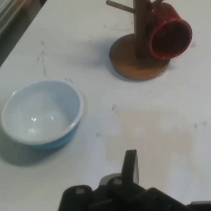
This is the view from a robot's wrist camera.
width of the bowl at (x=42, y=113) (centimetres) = 14.2
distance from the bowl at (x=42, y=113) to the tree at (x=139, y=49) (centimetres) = 25.4
